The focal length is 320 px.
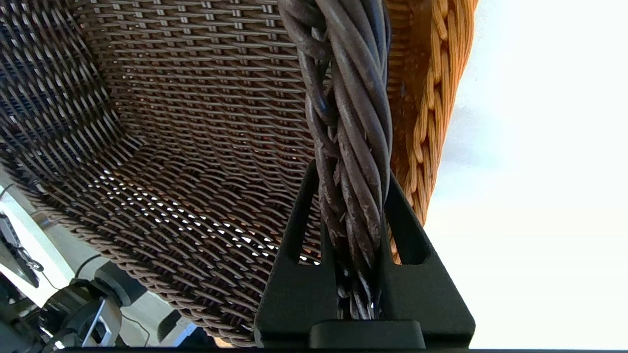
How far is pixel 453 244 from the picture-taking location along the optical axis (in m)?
0.322

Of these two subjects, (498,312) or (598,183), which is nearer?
(598,183)

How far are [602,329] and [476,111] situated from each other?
239mm

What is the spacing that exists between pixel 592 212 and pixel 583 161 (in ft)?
0.150

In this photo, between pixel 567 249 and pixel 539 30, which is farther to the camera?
pixel 567 249

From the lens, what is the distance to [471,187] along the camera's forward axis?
0.945 feet

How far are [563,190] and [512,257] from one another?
0.081 metres

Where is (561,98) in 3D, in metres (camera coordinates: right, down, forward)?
(0.180, -0.058, 0.230)

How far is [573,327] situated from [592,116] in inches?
8.31

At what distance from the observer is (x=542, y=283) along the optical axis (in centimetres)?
29.9

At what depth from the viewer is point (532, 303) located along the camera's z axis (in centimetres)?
31.3

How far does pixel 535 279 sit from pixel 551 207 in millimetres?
81

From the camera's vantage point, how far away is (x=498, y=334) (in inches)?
13.63

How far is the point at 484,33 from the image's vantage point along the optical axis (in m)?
0.233

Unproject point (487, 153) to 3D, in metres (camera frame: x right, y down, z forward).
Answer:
(0.147, -0.022, 0.269)

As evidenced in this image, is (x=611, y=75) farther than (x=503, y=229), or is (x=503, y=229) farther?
(x=503, y=229)

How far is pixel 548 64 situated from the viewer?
224mm

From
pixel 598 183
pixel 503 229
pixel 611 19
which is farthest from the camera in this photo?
pixel 503 229

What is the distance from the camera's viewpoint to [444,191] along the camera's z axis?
0.302 meters

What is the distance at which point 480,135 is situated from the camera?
0.870 feet

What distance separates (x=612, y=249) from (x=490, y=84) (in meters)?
0.171

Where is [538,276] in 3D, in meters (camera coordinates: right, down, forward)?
(0.212, 0.093, 0.298)

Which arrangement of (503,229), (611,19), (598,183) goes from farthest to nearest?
(503,229) → (598,183) → (611,19)
